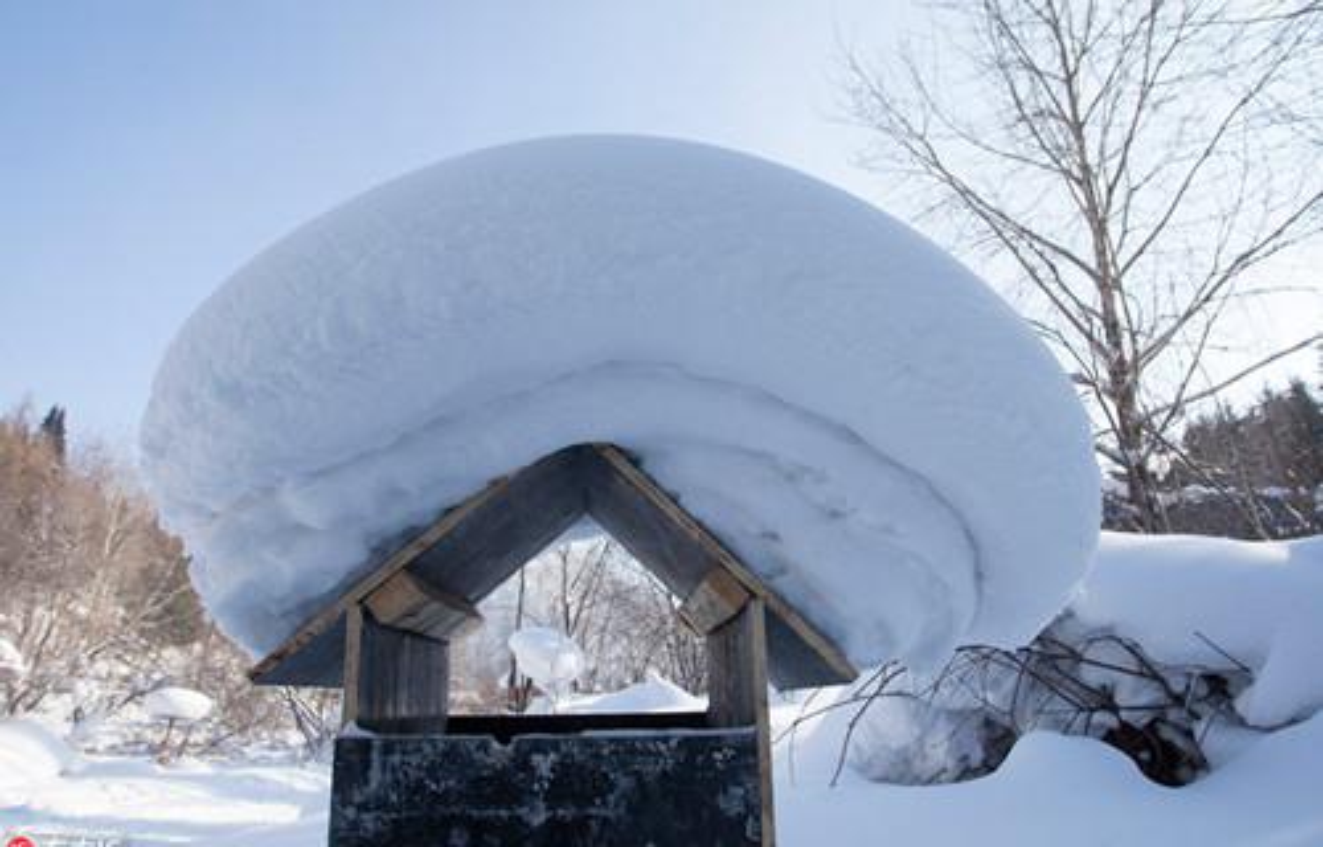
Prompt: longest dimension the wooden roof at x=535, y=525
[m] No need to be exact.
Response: 0.9m.

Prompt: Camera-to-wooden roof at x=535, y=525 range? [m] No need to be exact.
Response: 1.6m.

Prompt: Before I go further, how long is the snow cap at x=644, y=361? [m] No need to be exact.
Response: 1.3m.

